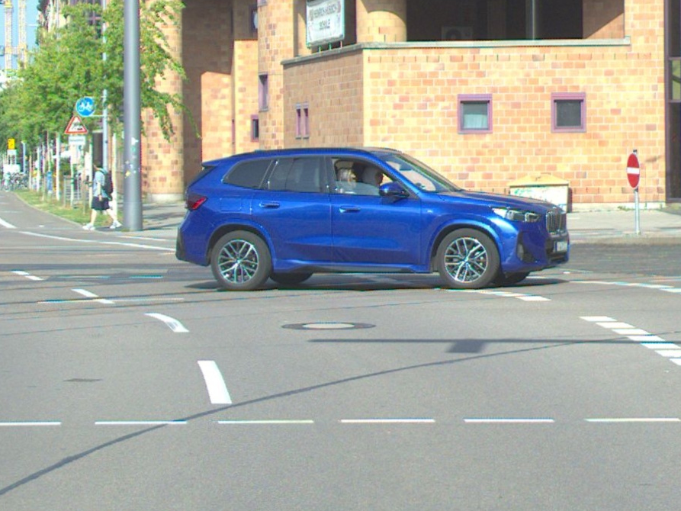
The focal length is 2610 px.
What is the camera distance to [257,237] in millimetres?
29875

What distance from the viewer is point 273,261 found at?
2991 centimetres

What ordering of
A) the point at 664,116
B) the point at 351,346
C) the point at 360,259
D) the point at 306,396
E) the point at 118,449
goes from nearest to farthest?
the point at 118,449 < the point at 306,396 < the point at 351,346 < the point at 360,259 < the point at 664,116

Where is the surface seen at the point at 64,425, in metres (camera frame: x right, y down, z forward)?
(-1.55, 0.94, 14.77)

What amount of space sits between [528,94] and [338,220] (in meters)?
37.8

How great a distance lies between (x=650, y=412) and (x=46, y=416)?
3577 millimetres

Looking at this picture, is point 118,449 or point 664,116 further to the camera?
point 664,116

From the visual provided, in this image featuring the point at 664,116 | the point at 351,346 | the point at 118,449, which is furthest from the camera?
the point at 664,116

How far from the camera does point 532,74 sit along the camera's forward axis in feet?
219

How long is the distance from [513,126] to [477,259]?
3823cm

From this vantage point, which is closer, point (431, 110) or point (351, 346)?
point (351, 346)

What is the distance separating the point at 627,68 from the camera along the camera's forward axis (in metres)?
66.5

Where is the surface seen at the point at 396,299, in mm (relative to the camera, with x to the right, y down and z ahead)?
(566, 443, 26527)

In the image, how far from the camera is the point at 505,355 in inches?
771

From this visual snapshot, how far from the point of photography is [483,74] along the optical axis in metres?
66.9

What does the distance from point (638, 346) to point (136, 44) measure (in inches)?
2083

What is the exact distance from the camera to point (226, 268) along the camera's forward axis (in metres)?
30.1

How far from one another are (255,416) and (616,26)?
54.4 meters

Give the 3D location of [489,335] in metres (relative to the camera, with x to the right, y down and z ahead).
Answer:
(1.24, 0.66, 21.60)

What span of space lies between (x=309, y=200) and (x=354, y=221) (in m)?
0.60

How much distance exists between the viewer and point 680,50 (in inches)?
2611

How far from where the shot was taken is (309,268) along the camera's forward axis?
29.6 m
